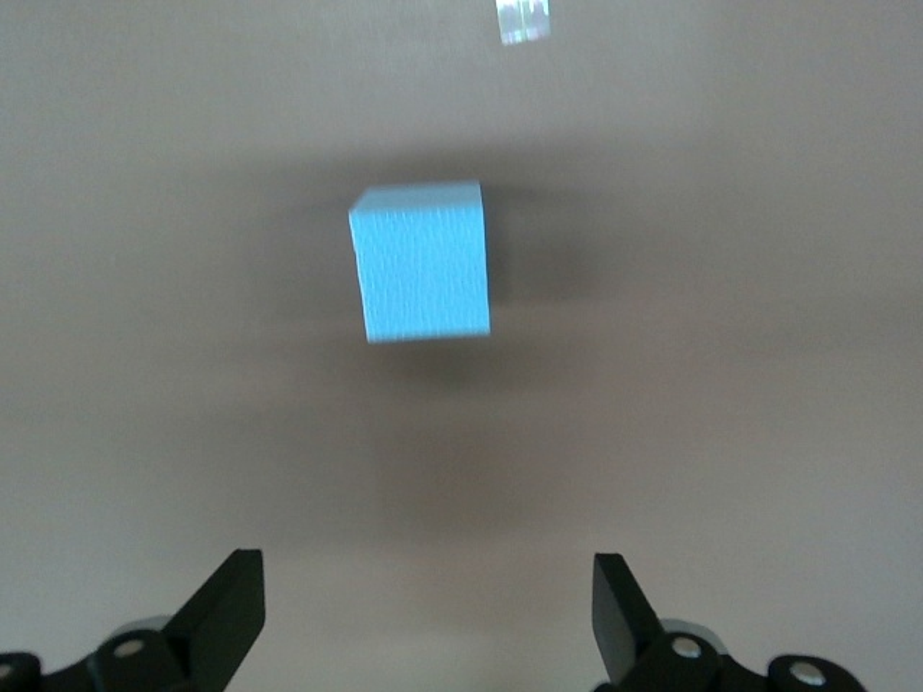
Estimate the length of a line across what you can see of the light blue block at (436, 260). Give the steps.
Actual span: about 5.7 cm
Endpoints: (358, 265), (484, 257)
Apparent span = sqrt((484 - 358)^2 + (265 - 257)^2) = 126 px
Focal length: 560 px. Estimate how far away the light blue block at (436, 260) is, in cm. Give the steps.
Depth = focal length * actual span / apparent span = 560 * 5.7 / 126 = 25.3 cm
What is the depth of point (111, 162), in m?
0.29
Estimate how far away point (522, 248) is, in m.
0.31
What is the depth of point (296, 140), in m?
0.29
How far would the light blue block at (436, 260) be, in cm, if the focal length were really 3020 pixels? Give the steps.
Depth = focal length * actual span / apparent span = 3020 * 5.7 / 126 = 136.6 cm
